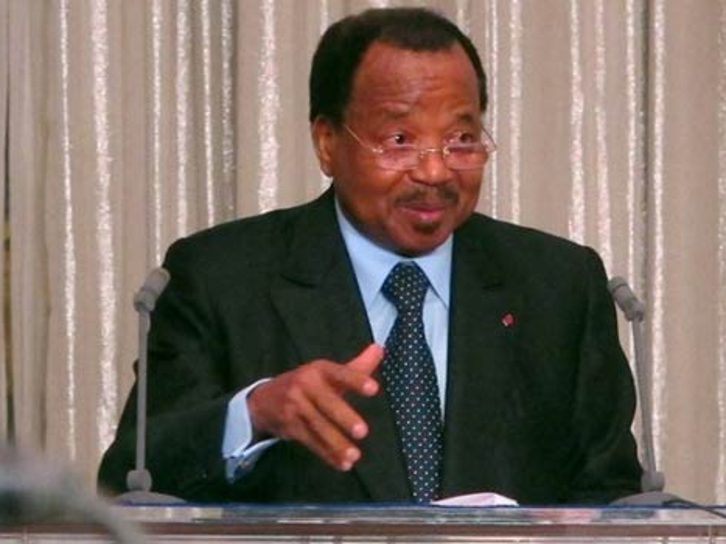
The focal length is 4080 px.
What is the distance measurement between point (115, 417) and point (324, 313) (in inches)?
110

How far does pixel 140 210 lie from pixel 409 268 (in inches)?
103

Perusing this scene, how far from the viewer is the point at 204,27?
942cm

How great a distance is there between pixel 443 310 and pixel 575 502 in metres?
0.42

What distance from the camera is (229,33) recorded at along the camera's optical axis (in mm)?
9479

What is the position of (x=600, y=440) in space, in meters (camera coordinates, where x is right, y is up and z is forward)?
(0.39, -0.28, 6.67)

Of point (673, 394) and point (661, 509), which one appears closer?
point (661, 509)

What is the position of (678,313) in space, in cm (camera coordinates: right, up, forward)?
(73, -10, 942)

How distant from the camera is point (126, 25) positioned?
30.7ft

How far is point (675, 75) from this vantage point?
948cm

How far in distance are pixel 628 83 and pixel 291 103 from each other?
798mm

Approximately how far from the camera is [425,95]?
22.1 ft

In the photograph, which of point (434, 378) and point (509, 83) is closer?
point (434, 378)

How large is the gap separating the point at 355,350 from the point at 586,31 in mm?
2972

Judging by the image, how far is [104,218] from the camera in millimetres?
9348

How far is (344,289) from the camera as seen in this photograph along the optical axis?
22.0ft

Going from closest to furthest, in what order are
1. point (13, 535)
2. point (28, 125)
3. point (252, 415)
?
point (13, 535), point (252, 415), point (28, 125)

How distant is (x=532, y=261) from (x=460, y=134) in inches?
16.2

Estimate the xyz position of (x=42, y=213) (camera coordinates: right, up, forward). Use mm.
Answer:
(-735, 134, 9364)

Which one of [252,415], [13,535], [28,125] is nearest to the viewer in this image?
[13,535]

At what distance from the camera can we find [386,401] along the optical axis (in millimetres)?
6457

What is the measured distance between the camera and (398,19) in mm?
6949

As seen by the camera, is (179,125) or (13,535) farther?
(179,125)
